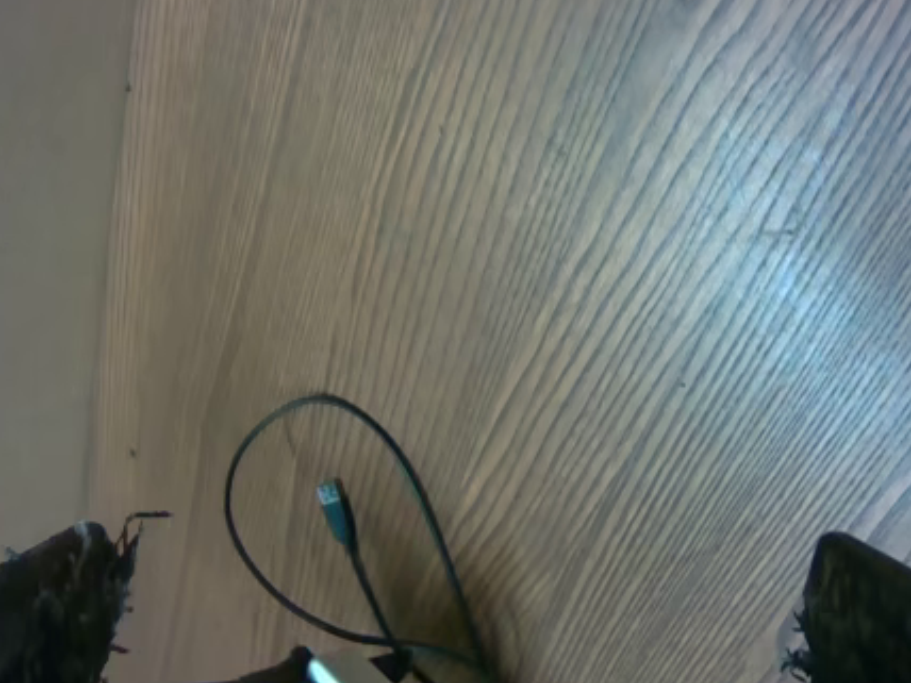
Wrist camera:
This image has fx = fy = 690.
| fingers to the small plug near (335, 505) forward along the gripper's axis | 30cm |
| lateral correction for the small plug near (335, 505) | left |
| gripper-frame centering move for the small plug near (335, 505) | left by 10cm and down by 24cm |
